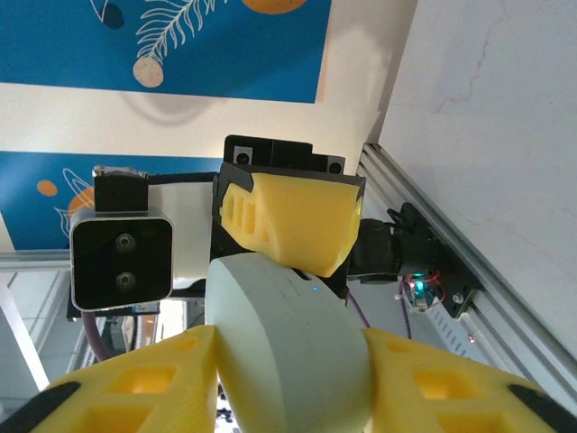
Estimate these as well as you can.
Give me the depth of the tiny blue light at (314, 288). Report lengths in inches. Just the number.
3.4

Report the point-to-point distance between the case at (288, 343) and the tiny blue light at (314, 288). Report lengths in inches. Just the number.
0.7

Tell me the distance between the camera and the case at (288, 343). Report lengths in inches. Just the number.
2.9

How much deeper does the point at (224, 125) sit in the image than the point at (301, 394)? Report lengths in inches. Just the number.
24.4

Order the point at (98, 262) and the point at (355, 379) by distance to the camera: which is closest?
point at (355, 379)

Does the point at (281, 287) lie beyond 2 inches of the camera?
yes

From the camera's point of view, is the point at (279, 50) or the point at (34, 350) farther away?
point at (34, 350)

